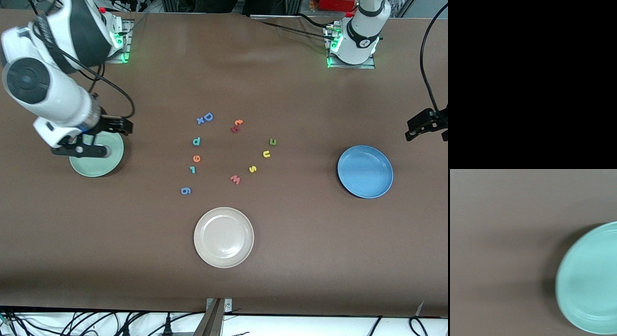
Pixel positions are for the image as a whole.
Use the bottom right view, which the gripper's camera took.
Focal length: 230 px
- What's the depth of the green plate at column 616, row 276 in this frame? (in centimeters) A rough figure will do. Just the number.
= 41
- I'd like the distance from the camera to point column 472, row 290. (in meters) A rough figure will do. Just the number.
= 0.38
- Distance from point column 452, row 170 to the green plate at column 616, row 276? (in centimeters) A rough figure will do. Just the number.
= 31
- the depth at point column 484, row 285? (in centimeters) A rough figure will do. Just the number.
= 38
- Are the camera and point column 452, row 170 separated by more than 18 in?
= No
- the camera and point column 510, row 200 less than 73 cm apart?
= Yes
